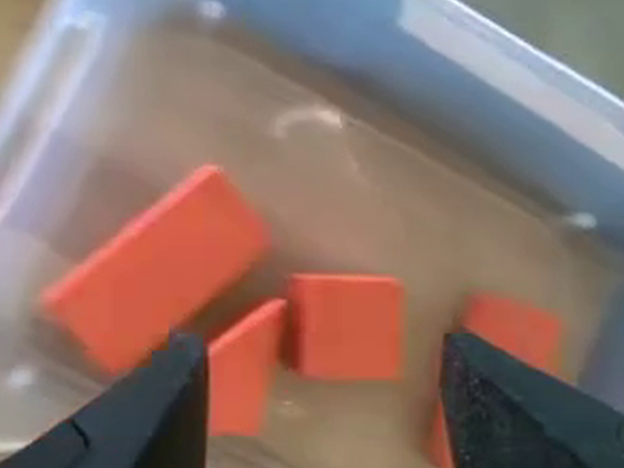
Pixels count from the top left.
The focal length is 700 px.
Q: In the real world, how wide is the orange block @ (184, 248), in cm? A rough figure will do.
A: Approximately 3 centimeters.
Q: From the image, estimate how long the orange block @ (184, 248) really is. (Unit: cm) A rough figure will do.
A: Approximately 6 centimeters.
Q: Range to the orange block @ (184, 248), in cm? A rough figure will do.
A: Approximately 20 centimeters.
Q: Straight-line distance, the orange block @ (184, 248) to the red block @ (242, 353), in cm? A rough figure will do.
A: Approximately 3 centimeters.
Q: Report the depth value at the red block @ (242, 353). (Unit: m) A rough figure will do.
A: Approximately 0.20 meters.
